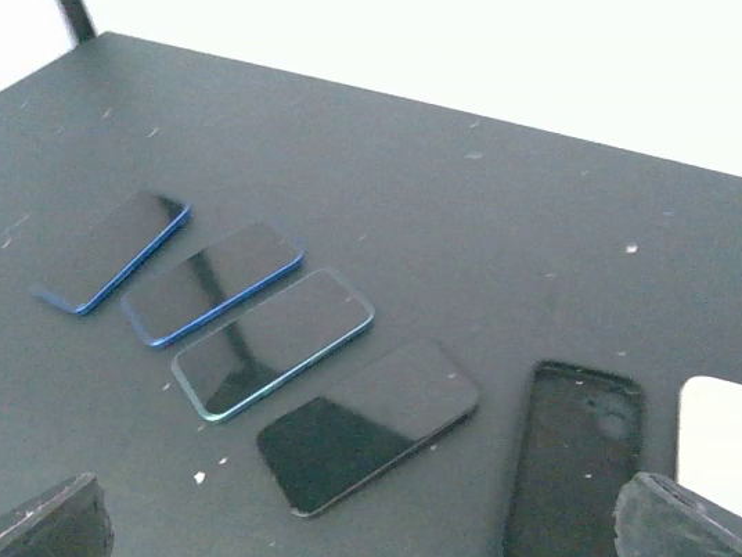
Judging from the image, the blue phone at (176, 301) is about 15 cm long.
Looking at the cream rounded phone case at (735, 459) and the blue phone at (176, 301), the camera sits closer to the cream rounded phone case.
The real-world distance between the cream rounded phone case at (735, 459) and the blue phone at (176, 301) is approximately 41 cm.
